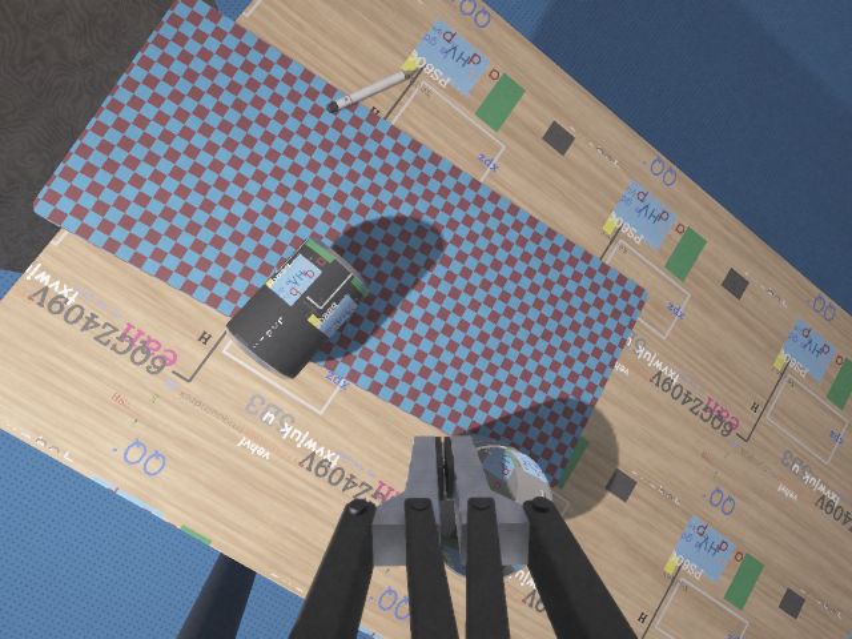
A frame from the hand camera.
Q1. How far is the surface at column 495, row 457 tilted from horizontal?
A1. Approximately 0 deg

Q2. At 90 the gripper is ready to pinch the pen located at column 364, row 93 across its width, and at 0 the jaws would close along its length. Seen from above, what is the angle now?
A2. Approximately 29 deg

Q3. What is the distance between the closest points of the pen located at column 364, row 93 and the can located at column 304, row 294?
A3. Approximately 0.136m

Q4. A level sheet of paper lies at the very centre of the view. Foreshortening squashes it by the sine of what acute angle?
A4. Approximately 78 deg

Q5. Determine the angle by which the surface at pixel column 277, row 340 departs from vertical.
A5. Approximately 80 deg

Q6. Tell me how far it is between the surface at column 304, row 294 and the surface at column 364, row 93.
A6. Approximately 0.224m

